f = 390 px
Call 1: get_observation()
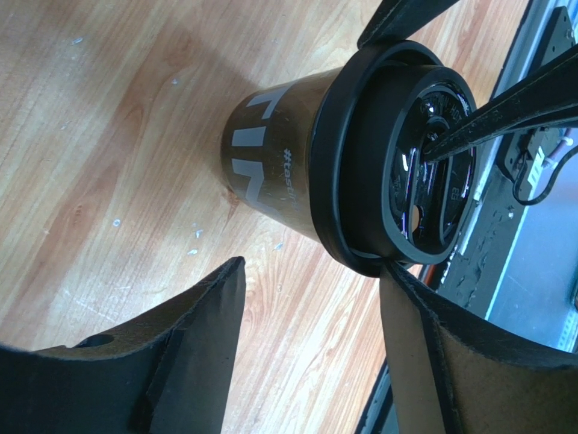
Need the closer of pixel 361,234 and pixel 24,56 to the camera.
pixel 361,234
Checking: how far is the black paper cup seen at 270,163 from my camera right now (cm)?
15.1 centimetres
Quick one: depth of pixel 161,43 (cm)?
17.7 centimetres
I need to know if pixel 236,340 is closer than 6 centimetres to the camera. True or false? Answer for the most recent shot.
false
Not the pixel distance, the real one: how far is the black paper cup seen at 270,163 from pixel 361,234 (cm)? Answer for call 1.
4.7 centimetres
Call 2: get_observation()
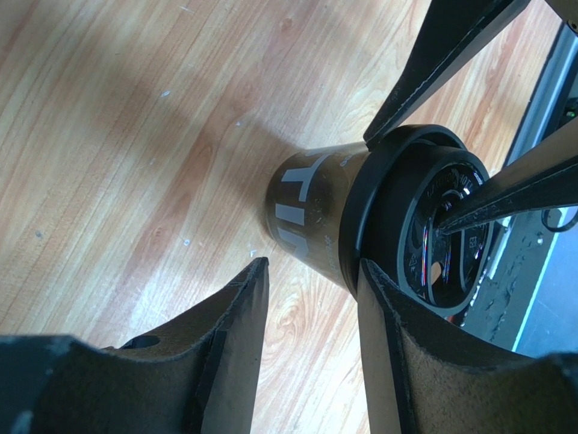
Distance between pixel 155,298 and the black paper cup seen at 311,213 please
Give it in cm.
9.4 centimetres
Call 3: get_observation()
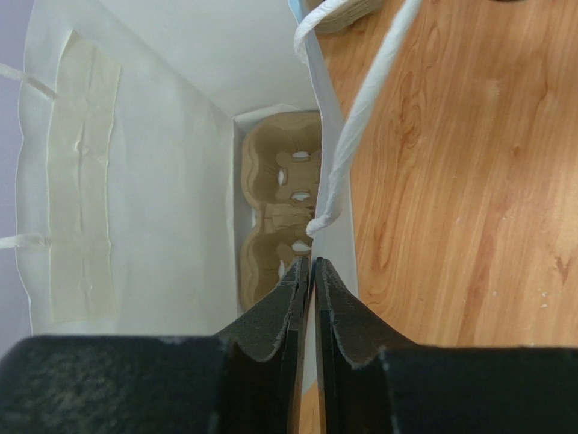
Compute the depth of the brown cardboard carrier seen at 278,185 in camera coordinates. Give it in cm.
40.3 centimetres
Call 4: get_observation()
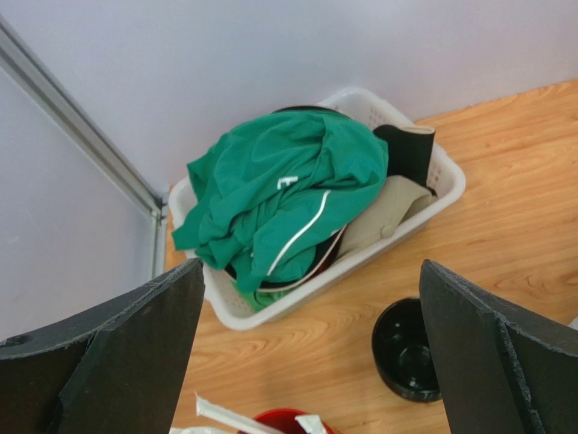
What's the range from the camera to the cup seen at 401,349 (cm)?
43.0 centimetres
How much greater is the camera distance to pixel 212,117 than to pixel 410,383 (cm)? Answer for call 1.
10.1 centimetres
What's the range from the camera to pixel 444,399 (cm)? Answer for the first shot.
7.2 centimetres
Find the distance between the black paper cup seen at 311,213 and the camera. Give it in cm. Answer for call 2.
17.5 centimetres
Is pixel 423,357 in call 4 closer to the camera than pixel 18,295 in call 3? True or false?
false
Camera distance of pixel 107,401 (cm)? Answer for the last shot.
8.1 centimetres
